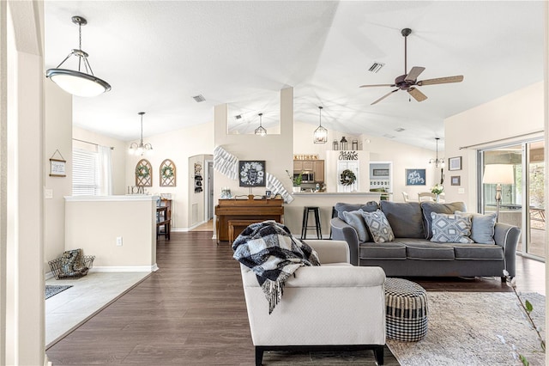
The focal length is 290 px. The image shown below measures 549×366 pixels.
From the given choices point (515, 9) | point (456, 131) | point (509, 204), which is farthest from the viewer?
point (456, 131)

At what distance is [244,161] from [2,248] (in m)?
5.42

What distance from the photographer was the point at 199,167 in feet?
27.2

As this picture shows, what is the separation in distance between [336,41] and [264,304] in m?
3.72

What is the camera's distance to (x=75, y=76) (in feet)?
7.82

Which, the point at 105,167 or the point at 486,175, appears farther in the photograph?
the point at 105,167

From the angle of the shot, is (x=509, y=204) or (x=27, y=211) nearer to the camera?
(x=27, y=211)

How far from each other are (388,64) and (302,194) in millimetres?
2994

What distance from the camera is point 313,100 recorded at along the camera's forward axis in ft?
22.9

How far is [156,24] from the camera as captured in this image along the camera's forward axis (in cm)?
312

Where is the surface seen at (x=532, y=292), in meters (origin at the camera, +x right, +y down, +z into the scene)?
(2.74, 1.16, 3.05)

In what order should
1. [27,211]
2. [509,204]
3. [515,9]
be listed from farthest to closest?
[509,204]
[515,9]
[27,211]

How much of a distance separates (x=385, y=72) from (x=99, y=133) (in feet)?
19.2

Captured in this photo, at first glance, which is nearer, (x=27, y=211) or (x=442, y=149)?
(x=27, y=211)

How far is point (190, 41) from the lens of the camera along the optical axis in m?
3.56

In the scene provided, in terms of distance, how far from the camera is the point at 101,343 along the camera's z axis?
2129mm

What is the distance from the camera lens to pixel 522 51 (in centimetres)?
356

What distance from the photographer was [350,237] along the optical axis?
3369mm

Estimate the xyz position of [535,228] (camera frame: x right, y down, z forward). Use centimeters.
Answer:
(418, 73, 460)

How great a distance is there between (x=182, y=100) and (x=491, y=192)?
20.3 ft

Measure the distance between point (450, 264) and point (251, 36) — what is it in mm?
3676

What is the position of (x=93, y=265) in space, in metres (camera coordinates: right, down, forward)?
(-2.43, 1.12, 3.87)

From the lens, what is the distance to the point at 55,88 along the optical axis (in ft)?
12.2
